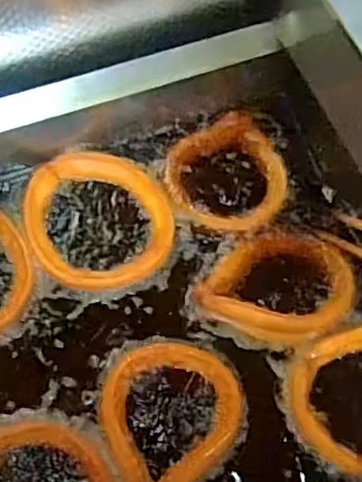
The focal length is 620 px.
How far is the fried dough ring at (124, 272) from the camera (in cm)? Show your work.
Edge pixels: (22, 221), (175, 221)
True size ≈ 17.9 cm
Size in pixels = 175 − 22 = 153 px
Depth = focal length × true size / size in pixels = 620 × 17.9 / 153 = 72.5 cm
